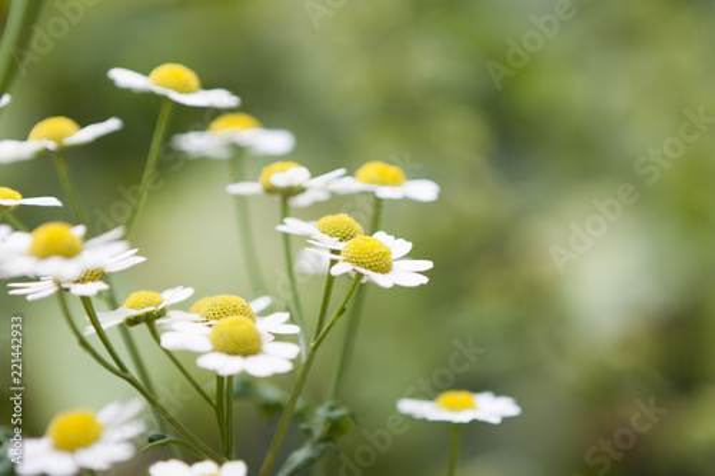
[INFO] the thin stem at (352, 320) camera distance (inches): 8.3
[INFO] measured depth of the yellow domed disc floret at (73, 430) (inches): 6.0
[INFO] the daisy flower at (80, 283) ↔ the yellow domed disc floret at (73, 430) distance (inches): 0.8
